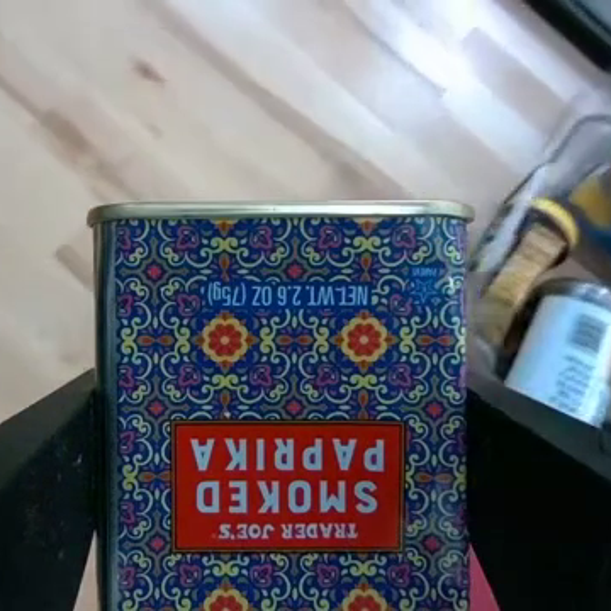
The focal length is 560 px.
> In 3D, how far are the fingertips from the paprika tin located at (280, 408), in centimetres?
2.0 centimetres
